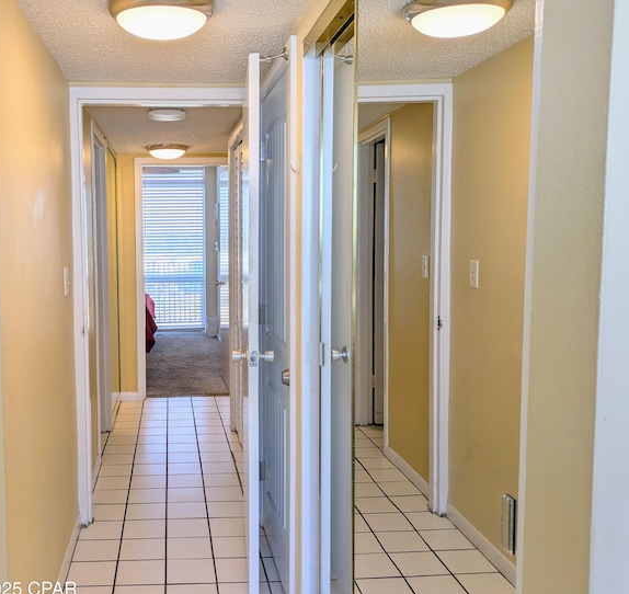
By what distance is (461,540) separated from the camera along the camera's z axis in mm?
1279

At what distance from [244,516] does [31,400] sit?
1.18m

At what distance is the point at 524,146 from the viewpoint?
91 cm

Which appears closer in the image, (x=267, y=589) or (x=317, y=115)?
(x=317, y=115)

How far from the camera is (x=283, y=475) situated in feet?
8.43

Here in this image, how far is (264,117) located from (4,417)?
1.57 m

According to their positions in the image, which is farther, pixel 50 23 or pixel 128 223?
pixel 128 223

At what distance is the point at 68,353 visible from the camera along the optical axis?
2892 millimetres

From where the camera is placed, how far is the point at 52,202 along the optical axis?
252cm

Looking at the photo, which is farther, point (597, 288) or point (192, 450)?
point (192, 450)

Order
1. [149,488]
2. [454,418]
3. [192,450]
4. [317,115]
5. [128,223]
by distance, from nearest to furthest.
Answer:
[454,418] → [317,115] → [149,488] → [192,450] → [128,223]

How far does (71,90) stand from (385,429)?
2235mm

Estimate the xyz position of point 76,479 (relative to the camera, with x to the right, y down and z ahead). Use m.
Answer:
(-1.07, 0.82, 3.06)

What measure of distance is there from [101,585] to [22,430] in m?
0.97

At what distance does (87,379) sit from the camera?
316 centimetres

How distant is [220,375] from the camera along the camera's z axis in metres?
6.72

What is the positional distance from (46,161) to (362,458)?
1.55 meters

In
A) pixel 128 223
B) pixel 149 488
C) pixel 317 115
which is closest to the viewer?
pixel 317 115

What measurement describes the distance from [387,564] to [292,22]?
1.63 m

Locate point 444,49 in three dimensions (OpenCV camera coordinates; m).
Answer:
(0.26, -0.49, 1.34)

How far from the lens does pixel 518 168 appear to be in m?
0.94

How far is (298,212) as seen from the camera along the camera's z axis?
2.15 meters

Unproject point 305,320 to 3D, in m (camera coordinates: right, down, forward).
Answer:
(-0.03, 0.07, 2.13)
